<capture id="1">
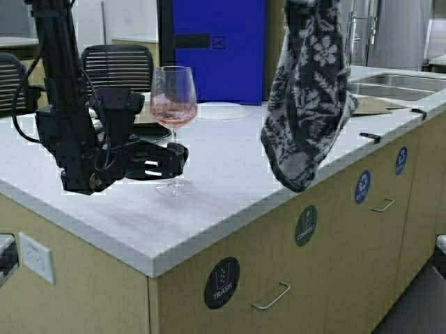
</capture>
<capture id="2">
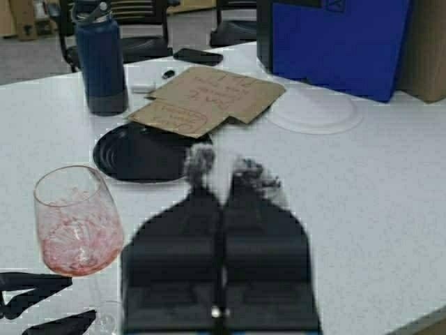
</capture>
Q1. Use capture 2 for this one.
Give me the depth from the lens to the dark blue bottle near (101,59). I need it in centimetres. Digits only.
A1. 87.3

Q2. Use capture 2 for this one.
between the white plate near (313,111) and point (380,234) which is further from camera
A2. white plate near (313,111)

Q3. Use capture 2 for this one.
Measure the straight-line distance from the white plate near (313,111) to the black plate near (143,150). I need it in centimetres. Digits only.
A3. 36.6

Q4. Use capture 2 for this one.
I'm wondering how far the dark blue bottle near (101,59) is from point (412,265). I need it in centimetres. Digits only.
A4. 66.4

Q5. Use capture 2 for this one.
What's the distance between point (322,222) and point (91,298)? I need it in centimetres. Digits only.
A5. 34.0

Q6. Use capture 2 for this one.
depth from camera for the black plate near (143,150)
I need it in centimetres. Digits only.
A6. 83.6

